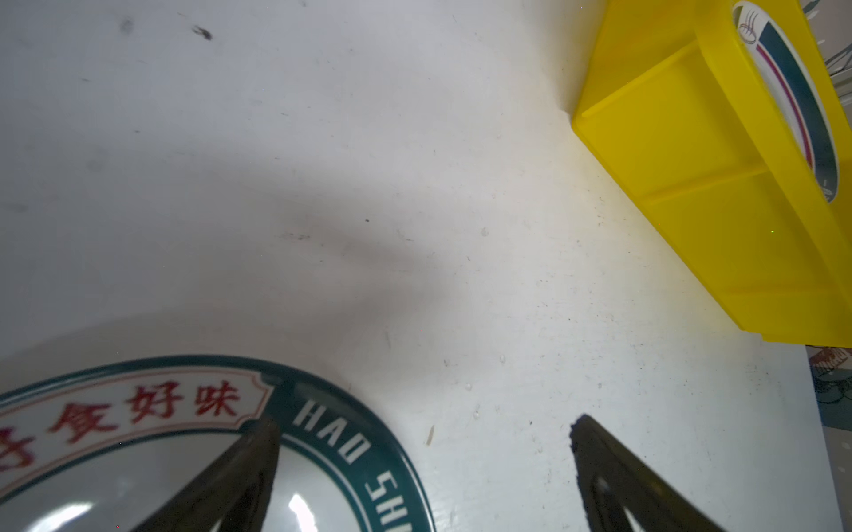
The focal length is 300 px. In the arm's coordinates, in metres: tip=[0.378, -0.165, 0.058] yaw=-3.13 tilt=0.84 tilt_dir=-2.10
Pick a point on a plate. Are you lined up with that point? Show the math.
Plate: at (337, 441)
Where the gripper would land if lowered vertically: (370, 404)
Offset right in the image ~ -0.017 m
Offset up in the image ~ -0.009 m
Image right, in the arm's axes = (cos(yaw), sin(yaw)) = (cos(-3.13), sin(-3.13)) = (-1.000, -0.012)
Image up, in the arm's axes = (-sin(yaw), cos(yaw)) = (0.012, -1.000)
Move = offset right * image right + offset up * image up = -0.017 * (-1.000, -0.012) + (-0.009) * (0.012, -1.000) = (0.017, 0.009) m
Target = tip + move = (0.378, -0.165) + (0.017, 0.009) = (0.395, -0.156) m
Length of the move = sqrt(0.017**2 + 0.009**2) = 0.019 m
Lined up (within 0.02 m)? 0.019 < 0.02, so yes
